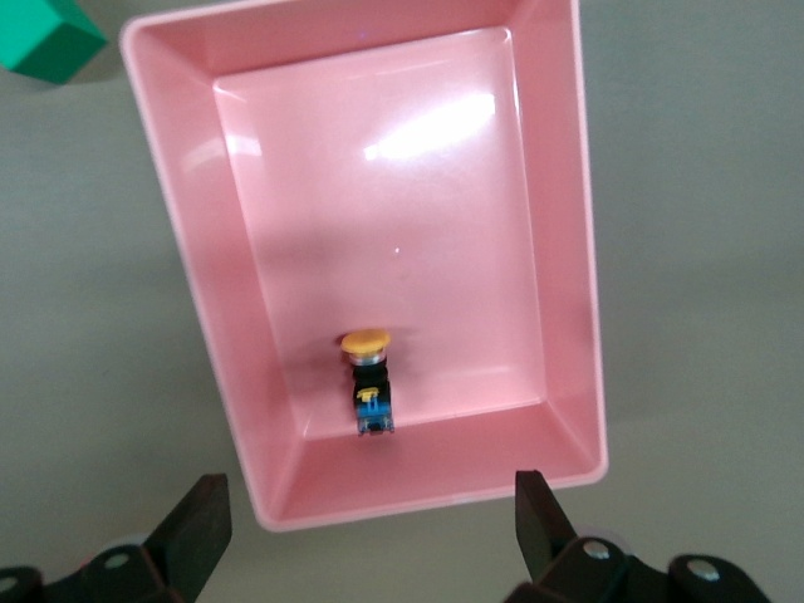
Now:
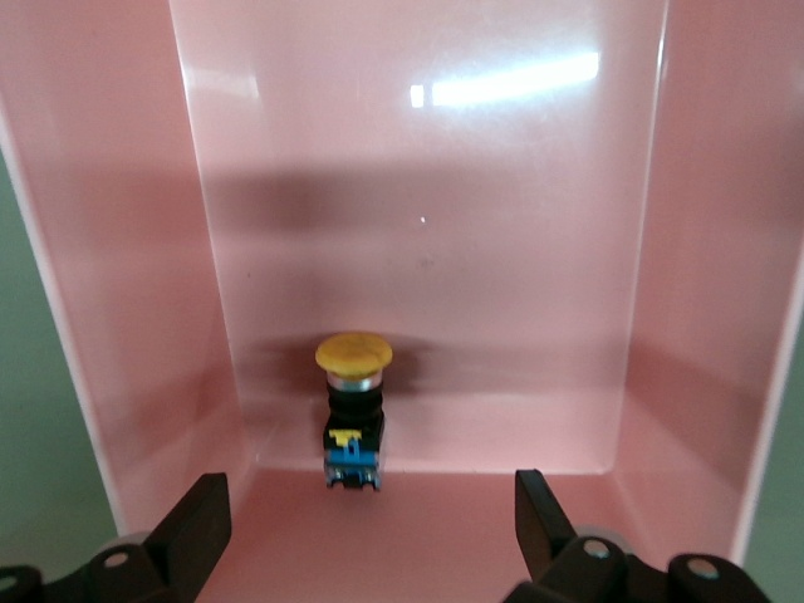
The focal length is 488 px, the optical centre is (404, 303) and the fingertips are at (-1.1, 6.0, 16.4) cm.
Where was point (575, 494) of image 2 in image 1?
[525, 420]
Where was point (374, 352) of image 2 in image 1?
[379, 336]
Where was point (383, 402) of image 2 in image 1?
[388, 373]
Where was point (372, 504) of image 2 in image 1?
[390, 443]
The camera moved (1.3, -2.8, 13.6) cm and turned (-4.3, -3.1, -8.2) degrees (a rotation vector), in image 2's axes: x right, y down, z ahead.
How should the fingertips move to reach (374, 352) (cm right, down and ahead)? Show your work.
In image 1: (379, 336)
Lens distortion: small
Without the rotation = (379, 336) rotated by (4.3, 3.1, 8.2) degrees = (404, 297)
Disparity in y = 297 − 352 = -55 px
Pixels from centre = 297 − 303 = -6 px
Depth = (focal length × move down − pixels from centre × move ahead) ÷ disparity = (488 × (-2.8) − (-6) × 13.6) ÷ (-55) = (-1366.4 − (-81.6)) ÷ (-55) = -1284.8 ÷ (-55) = 23.4 cm
Right of the camera = (x − centre x) × depth ÷ focal length = (374 − 404) × 23.4 ÷ 488 = -1.4 cm
Down from the camera = (y − centre y) × depth ÷ focal length = (352 − 303) × 23.4 ÷ 488 = 2.3 cm
Offset = (right, down, depth) − fingertips = (-1.4, 2.3, 23.4) − (-1.1, 6.0, 16.4) = (-0.3, -3.7, 7.0) cm
Between the fingers? no
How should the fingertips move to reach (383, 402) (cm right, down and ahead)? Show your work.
In image 1: (388, 373)
Lens distortion: small
Without the rotation = (388, 373) rotated by (4.3, 3.1, 8.2) degrees = (407, 335)
Disparity in y = 335 − 402 = -67 px
Pixels from centre = 335 − 303 = 32 px
Depth = (focal length × move down − pixels from centre × move ahead) ÷ disparity = (488 × (-2.8) − 32 × 13.6) ÷ (-67) = (-1366.4 − 435.2) ÷ (-67) = -1801.6 ÷ (-67) = 26.9 cm
Right of the camera = (x − centre x) × depth ÷ focal length = (383 − 404) × 26.9 ÷ 488 = -1.2 cm
Down from the camera = (y − centre y) × depth ÷ focal length = (402 − 303) × 26.9 ÷ 488 = 5.5 cm
Offset = (right, down, depth) − fingertips = (-1.2, 5.5, 26.9) − (-1.1, 6.0, 16.4) = (-0.1, -0.5, 10.5) cm
Between the fingers? no
